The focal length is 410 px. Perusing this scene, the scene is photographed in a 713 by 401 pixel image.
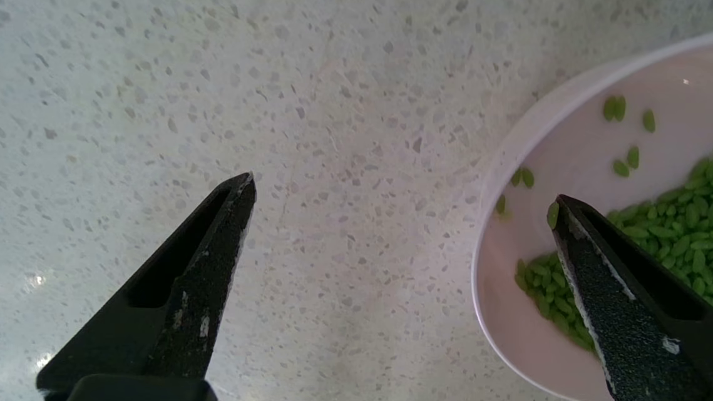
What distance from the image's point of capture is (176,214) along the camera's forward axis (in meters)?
0.173

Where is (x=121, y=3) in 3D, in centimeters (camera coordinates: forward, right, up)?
(14.4, -8.1, 6.8)

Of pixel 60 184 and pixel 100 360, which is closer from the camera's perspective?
pixel 100 360

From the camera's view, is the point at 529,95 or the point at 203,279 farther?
the point at 529,95

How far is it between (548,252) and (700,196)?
0.187 ft

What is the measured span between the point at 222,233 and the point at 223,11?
8.6cm

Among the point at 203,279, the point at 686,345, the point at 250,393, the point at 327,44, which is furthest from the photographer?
the point at 250,393

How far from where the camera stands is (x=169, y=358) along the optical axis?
73 mm

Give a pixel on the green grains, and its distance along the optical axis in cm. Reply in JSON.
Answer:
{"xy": [703, 221], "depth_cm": 14.6}

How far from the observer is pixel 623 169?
0.505ft

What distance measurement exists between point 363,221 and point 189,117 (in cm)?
7.9

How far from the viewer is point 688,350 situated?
0.064 meters

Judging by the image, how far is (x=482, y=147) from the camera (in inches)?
6.11

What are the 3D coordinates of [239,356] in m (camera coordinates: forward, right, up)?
(0.202, -0.058, -0.078)

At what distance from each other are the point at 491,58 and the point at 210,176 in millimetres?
116

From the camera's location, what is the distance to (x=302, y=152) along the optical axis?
0.160 meters

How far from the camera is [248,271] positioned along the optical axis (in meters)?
0.182

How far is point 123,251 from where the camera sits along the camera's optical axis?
181 millimetres
